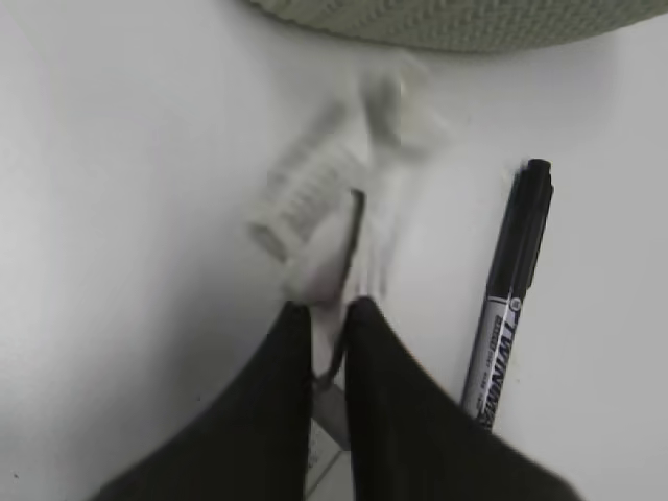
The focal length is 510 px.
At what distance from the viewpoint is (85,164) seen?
0.124 meters

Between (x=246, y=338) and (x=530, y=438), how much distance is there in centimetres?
10.3

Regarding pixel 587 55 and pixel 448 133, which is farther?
pixel 587 55

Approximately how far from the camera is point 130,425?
0.125 m

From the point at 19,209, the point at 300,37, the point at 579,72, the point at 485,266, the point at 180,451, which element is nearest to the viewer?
the point at 180,451

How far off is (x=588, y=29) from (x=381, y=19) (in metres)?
0.054

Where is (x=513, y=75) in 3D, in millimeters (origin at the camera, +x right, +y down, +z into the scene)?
(61, -54, 178)

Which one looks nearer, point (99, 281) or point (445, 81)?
point (99, 281)

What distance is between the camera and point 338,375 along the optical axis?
14.3 centimetres

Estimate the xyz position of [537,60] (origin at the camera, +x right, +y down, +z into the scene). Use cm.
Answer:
(7.1, -6.0, 18.2)

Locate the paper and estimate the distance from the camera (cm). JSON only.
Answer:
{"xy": [315, 190], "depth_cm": 14.7}

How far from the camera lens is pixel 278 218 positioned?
0.142 meters

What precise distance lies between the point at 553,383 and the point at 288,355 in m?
0.122

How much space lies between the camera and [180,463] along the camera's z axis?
62 mm

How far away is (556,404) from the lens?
0.578 feet

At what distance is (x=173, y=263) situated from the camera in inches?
5.13

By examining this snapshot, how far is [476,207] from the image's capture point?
168mm

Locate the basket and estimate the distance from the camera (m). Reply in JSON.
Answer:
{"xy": [449, 22], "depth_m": 0.127}

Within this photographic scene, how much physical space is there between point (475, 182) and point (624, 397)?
0.099 meters
